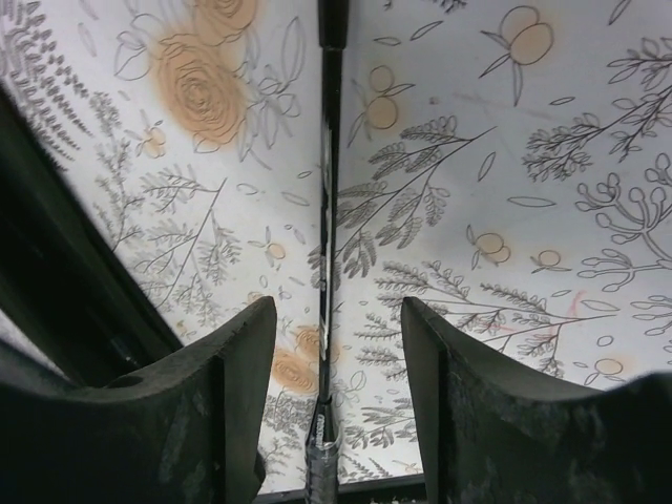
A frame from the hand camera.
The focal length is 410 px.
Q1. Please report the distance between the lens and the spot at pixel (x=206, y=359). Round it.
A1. Approx. 9 cm.

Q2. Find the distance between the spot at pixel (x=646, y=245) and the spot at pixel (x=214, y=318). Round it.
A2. Approx. 23 cm.

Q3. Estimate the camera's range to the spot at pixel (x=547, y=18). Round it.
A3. Approx. 10 cm.

